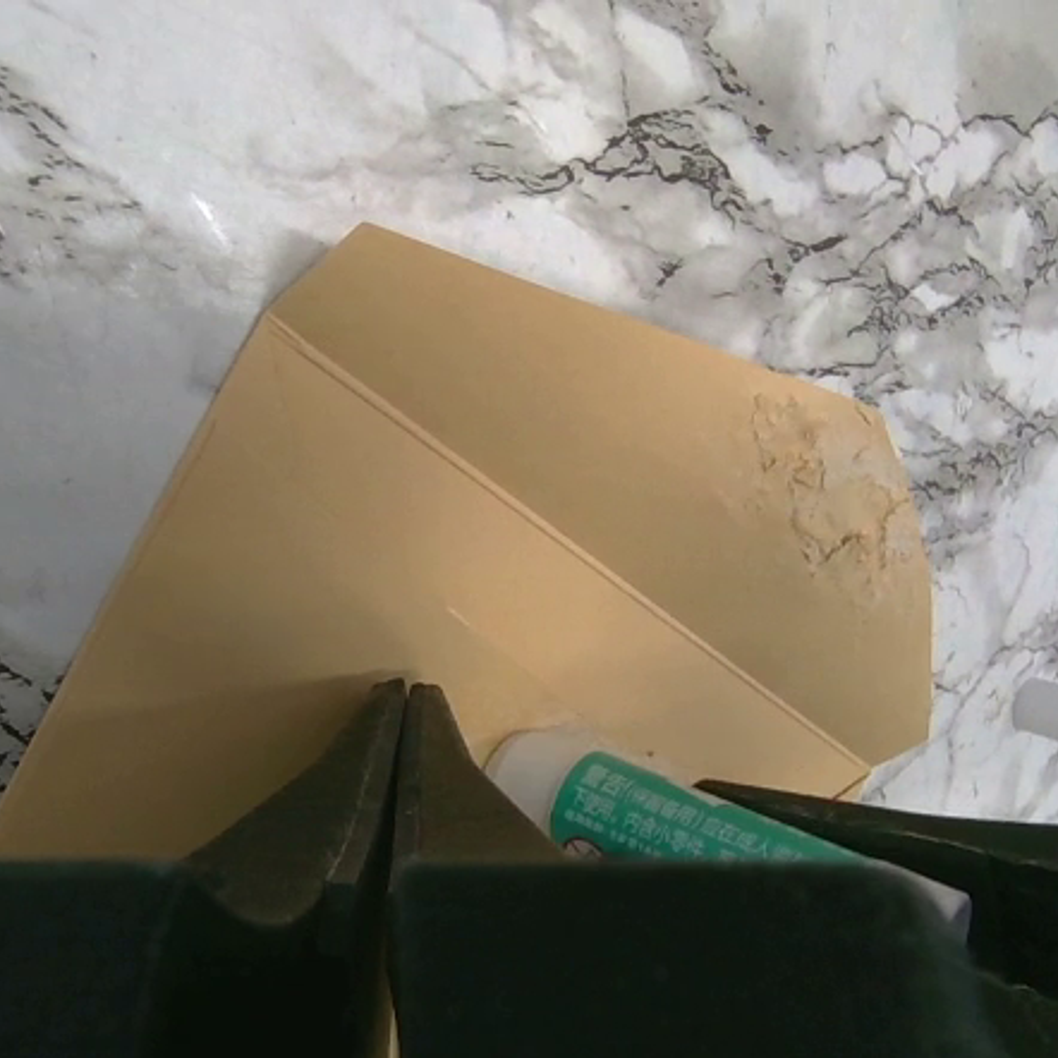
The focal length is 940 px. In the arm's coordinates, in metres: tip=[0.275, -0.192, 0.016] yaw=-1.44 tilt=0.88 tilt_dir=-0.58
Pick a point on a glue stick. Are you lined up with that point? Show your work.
Glue stick: pixel (609, 807)
Spot straight below the gripper: (384, 694)
Error right in the picture ≈ 0.025 m
Error up in the picture ≈ -0.017 m
Picture right, in the arm's axes = (cos(yaw), sin(yaw)) = (cos(-1.44), sin(-1.44)) = (0.130, -0.991)
Picture up, in the arm's axes = (-sin(yaw), cos(yaw)) = (0.991, 0.130)
Move = error right * picture right + error up * picture up = 0.025 * (0.130, -0.991) + (-0.017) * (0.991, 0.130) = (-0.014, -0.027) m
New position = tip + move = (0.275, -0.192) + (-0.014, -0.027) = (0.261, -0.219) m
Length of the move = sqrt((-0.014)^2 + (-0.027)^2) = 0.030 m
Lined up (within 0.02 m)? 0.030 >= 0.02, so no
